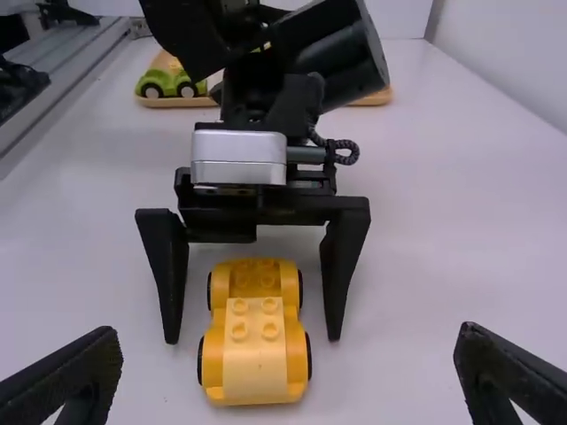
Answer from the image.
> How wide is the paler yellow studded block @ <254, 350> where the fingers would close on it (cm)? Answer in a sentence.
The paler yellow studded block @ <254, 350> has a width of 5 cm.
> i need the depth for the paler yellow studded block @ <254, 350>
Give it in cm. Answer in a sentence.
The distance from the camera to the paler yellow studded block @ <254, 350> is 18 cm.
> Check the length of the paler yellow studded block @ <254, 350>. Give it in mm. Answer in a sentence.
Tip to tip, the paler yellow studded block @ <254, 350> measures about 86 mm.
